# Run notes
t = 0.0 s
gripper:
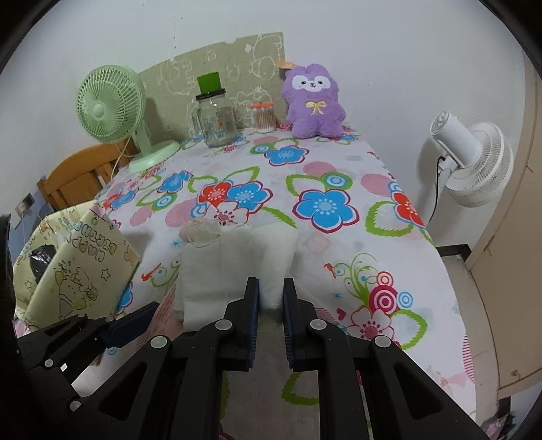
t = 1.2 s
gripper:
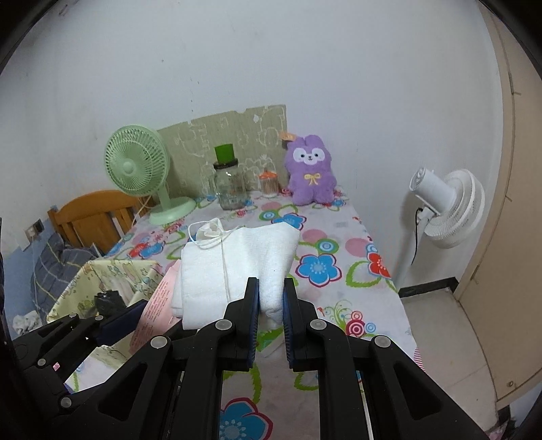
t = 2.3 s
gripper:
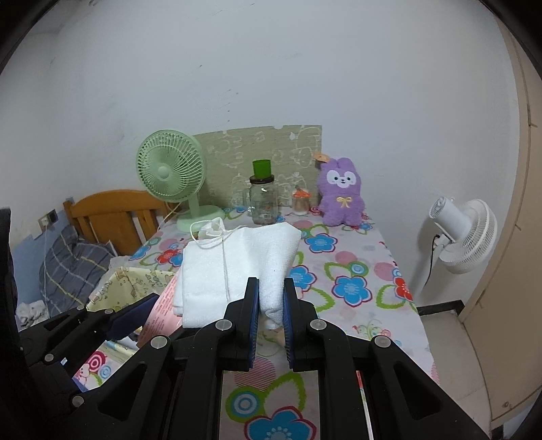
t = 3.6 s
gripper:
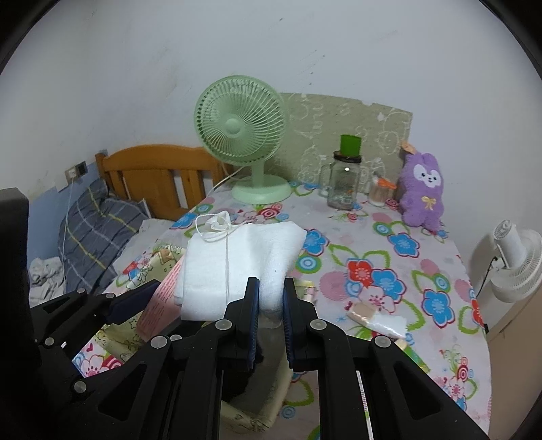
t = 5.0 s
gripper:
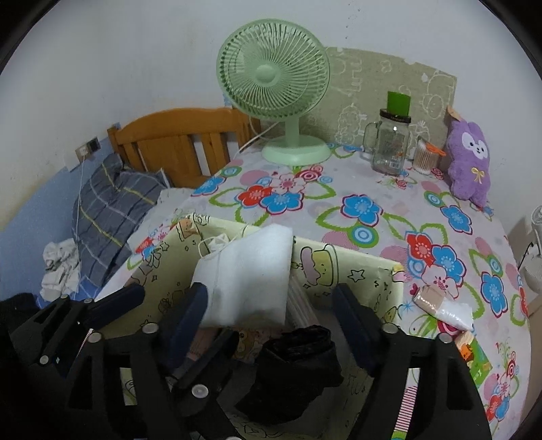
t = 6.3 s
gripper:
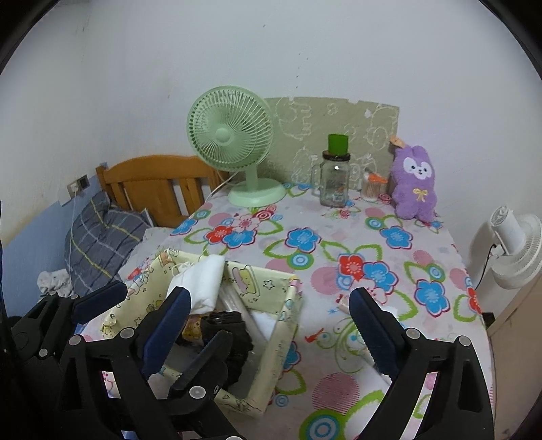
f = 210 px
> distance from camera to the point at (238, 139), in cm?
42.5 cm
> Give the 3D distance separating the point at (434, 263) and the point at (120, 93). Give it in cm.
132.4 cm
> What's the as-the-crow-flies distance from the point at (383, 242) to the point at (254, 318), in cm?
31.1 cm
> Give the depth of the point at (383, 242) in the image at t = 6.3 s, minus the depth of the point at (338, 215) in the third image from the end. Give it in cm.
-9.3 cm
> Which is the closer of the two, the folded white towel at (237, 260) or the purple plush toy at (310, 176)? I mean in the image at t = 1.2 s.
the folded white towel
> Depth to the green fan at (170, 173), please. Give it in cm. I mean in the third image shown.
49.1 cm
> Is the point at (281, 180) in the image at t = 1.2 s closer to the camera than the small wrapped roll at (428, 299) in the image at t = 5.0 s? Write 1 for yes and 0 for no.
0
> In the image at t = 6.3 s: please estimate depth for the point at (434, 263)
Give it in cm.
33.2 cm
